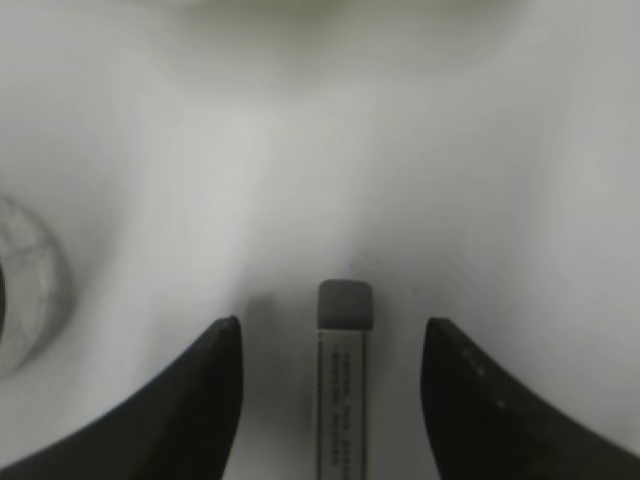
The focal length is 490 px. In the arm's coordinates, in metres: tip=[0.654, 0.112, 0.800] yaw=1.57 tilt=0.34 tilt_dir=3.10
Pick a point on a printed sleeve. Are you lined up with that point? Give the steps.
Printed sleeve: at (344, 386)
Going straight down, the gripper lands at: (329, 354)
Error right in the image ≈ 0.004 m
Error up in the image ≈ -0.008 m
Image right, in the arm's axes = (cos(yaw), sin(yaw)) = (cos(1.57), sin(1.57)) = (0.001, 1.000)
Image up, in the arm's axes = (-sin(yaw), cos(yaw)) = (-1.000, 0.001)
Move = error right × image right + error up × image up = 0.004 × (0.001, 1.000) + (-0.008) × (-1.000, 0.001) = (0.008, 0.004) m
Target = tip + move = (0.654, 0.112) + (0.008, 0.004) = (0.662, 0.116) m
Length of the move = √(0.008² + 0.004²) = 0.009 m
Lined up (within 0.02 m)? 0.009 < 0.02, so yes
